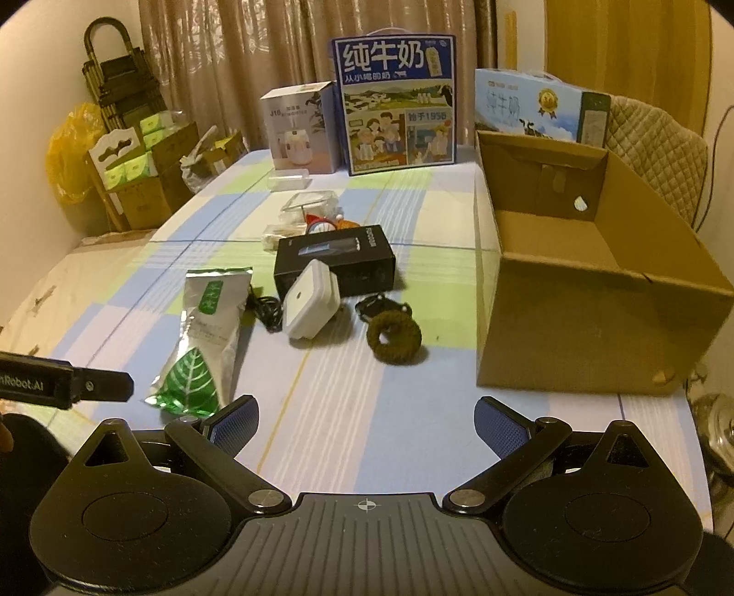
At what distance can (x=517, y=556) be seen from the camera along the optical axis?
0.040m

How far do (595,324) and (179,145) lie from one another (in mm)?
1500

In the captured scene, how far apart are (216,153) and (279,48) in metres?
0.713

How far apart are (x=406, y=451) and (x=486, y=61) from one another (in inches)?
60.54

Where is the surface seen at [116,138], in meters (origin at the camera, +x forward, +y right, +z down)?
(1.128, -1.166, -0.835)

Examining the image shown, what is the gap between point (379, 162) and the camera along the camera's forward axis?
0.608 metres

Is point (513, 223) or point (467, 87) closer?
point (513, 223)

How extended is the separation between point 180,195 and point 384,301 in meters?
1.254

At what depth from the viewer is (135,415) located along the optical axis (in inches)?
10.76

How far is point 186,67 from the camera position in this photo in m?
1.329

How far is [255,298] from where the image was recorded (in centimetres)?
36.0

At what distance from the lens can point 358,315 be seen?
0.350 m

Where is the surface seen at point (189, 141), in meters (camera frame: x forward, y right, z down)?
(1.205, -0.761, -0.757)

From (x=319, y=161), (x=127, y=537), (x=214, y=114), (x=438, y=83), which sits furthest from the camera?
(x=214, y=114)

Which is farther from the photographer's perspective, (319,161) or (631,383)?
(319,161)

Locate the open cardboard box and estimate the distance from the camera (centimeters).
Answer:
[596, 293], 18.3 centimeters

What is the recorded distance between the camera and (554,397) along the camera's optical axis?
252 millimetres

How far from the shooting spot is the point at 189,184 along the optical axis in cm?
113.2
